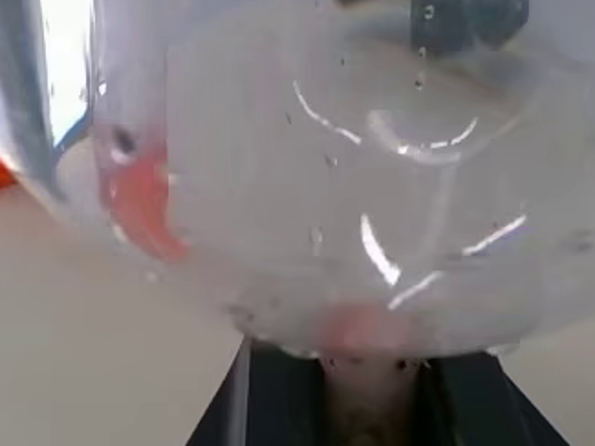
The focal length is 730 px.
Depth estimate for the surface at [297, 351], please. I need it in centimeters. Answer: About 7.0 centimetres.
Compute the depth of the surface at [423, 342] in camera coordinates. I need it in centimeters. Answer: About 6.9 centimetres.
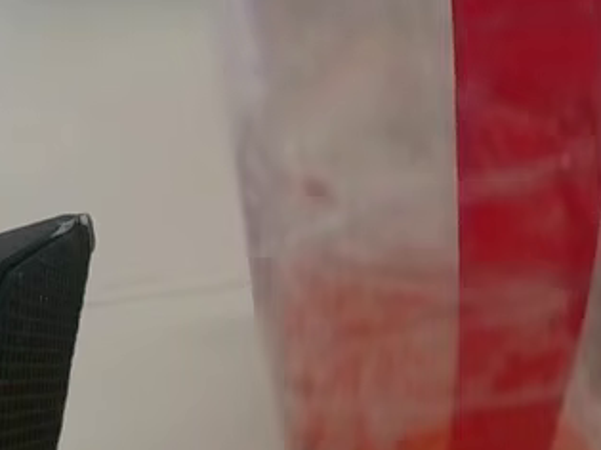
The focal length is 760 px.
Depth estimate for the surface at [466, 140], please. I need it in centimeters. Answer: About 7.3 centimetres.
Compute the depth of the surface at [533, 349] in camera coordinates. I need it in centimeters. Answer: About 7.3 centimetres.
